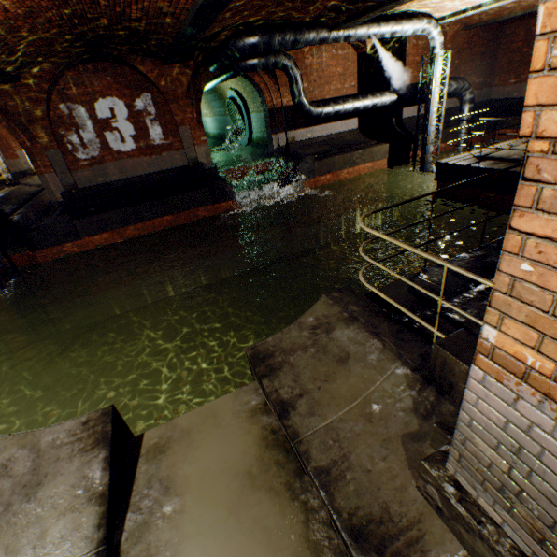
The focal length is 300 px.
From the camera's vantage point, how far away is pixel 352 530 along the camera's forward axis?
2.21 meters

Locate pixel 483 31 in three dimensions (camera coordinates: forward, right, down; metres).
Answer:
(17.03, 11.83, -14.25)

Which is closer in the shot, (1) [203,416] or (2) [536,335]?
(2) [536,335]

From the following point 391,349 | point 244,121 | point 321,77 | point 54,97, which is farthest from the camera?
point 244,121

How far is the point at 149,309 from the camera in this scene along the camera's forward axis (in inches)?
523

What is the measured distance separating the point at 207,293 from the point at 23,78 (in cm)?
964

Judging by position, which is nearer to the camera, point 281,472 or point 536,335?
point 536,335

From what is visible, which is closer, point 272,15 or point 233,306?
point 272,15

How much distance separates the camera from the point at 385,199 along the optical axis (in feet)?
53.8

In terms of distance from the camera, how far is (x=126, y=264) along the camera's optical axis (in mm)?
12285

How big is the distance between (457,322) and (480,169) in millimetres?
8091

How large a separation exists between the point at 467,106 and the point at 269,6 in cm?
1306

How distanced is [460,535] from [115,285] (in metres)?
13.2

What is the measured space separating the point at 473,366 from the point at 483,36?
2397 cm

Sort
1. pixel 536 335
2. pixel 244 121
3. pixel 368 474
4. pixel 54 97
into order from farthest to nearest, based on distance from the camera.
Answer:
pixel 244 121, pixel 54 97, pixel 368 474, pixel 536 335

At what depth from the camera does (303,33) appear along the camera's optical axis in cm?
930

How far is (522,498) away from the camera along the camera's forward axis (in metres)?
1.53

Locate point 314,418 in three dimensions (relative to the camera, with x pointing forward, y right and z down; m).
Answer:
(2.99, 0.36, 1.39)

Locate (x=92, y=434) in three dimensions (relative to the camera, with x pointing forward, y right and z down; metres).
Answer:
(3.23, -1.98, 1.66)

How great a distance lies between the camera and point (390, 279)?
43.6ft

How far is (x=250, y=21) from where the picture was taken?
28.9ft

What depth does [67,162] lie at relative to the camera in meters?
11.9

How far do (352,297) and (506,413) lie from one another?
261 centimetres
